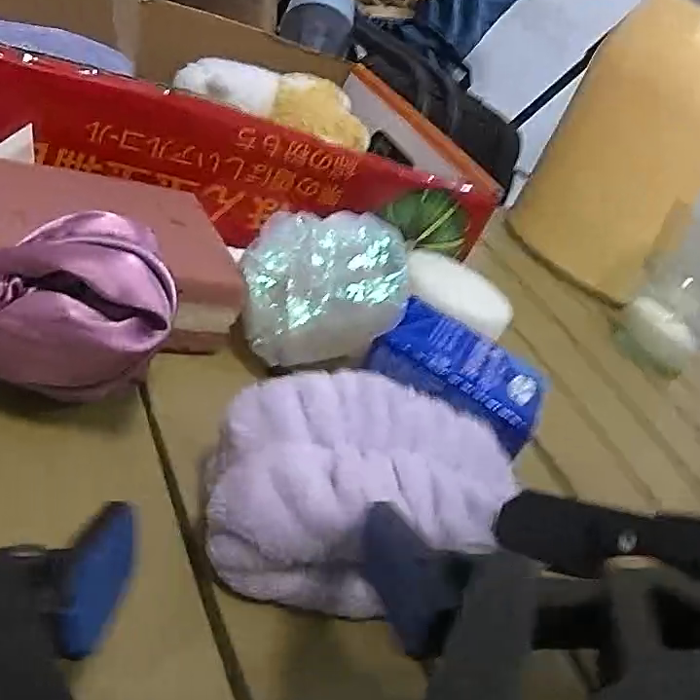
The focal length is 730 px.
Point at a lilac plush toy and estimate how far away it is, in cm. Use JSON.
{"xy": [313, 447], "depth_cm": 18.1}
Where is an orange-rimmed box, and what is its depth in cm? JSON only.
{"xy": [97, 122], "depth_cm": 28.6}
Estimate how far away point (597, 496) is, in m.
0.289
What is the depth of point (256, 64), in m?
0.506
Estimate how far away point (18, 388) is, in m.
0.215
